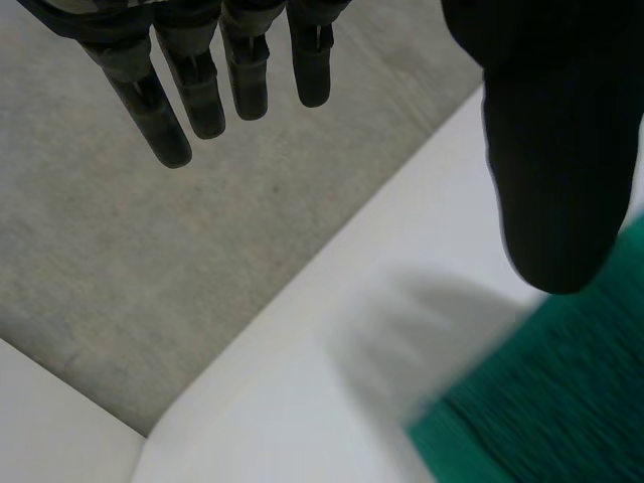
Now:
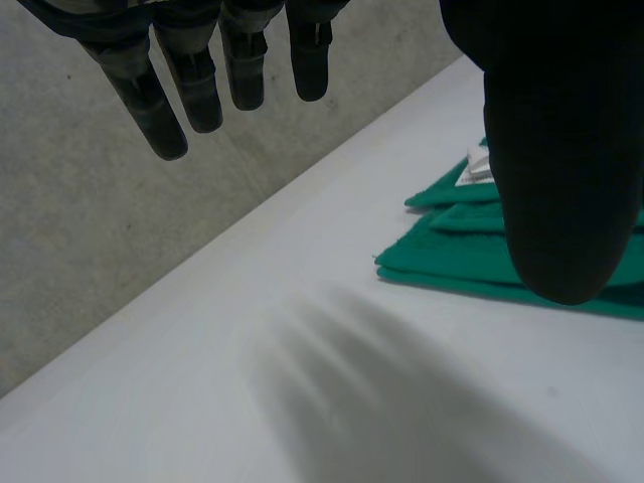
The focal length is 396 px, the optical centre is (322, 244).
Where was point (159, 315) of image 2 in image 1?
[342, 289]
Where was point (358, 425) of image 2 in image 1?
out of view
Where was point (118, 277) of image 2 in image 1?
[272, 253]
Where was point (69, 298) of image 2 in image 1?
[224, 284]
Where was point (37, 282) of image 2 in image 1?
[188, 268]
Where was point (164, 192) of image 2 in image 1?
[311, 141]
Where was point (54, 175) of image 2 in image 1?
[188, 139]
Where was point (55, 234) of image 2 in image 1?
[199, 210]
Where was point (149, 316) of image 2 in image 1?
[326, 293]
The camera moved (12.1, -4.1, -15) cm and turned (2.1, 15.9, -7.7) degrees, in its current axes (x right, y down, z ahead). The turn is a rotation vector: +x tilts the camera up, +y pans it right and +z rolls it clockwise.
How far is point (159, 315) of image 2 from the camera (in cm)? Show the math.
Same point in image 1: (342, 289)
Lens distortion: small
Without the rotation = (342, 289) rotated by (-2.1, -15.9, 7.7) degrees = (223, 300)
Parallax in x = 223 - 159 = 64 px
Pixels from centre = 223 - 322 = -99 px
Depth = (focal length · move right - pixels from centre · move ahead) / parallax = (396 · 12.1 - (-99) · (-15)) / 64 = (4791.6 - 1485) / 64 = 3306.6 / 64 = 51.7 cm
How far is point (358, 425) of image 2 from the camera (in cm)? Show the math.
Same point in image 1: out of view, so can't triangulate
Estimated depth ≈ 20.5 cm
